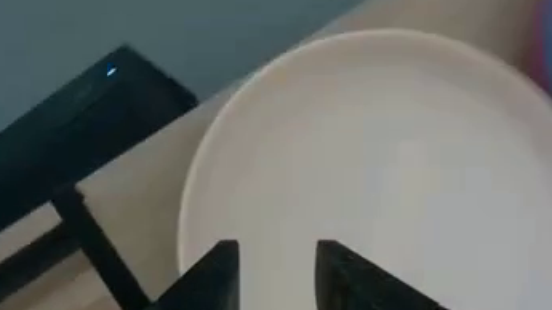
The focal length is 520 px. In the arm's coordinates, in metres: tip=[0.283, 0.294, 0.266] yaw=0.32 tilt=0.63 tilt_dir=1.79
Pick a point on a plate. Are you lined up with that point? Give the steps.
Plate: pixel (389, 147)
Where the gripper would land if it went straight down: (248, 297)
Offset right in the image ≈ 0.065 m
Offset up in the image ≈ 0.067 m
Image right, in the arm's axes = (cos(yaw), sin(yaw)) = (cos(0.32), sin(0.32)) = (0.949, 0.315)
Image up, in the arm's axes = (-sin(yaw), cos(yaw)) = (-0.315, 0.949)
Move = offset right × image right + offset up × image up = 0.065 × (0.949, 0.315) + 0.067 × (-0.315, 0.949) = (0.041, 0.084) m
Goal = tip + move = (0.283, 0.294) + (0.041, 0.084) = (0.324, 0.378) m
Distance to move = √(0.041² + 0.084²) = 0.093 m
Lined up (within 0.02 m)? 0.093 ≥ 0.02, so no
